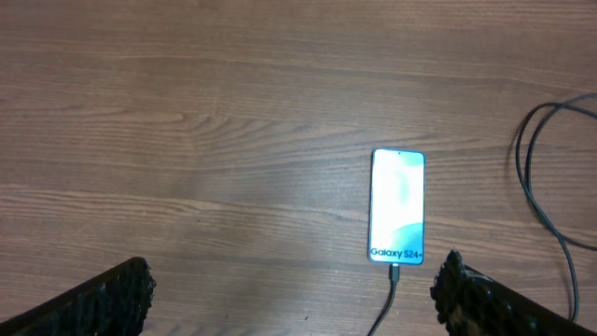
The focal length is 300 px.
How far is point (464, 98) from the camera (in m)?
0.463
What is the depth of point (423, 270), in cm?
41.7
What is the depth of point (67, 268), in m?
0.398
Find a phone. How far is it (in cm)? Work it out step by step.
Pixel: (396, 216)
Edges: (396, 263), (400, 150)
Apparent span = sqrt((400 - 396)^2 + (263 - 150)^2) = 113 px
True span ≈ 15.7 cm
Depth = focal length * true span / apparent span = 300 * 15.7 / 113 = 41.7 cm
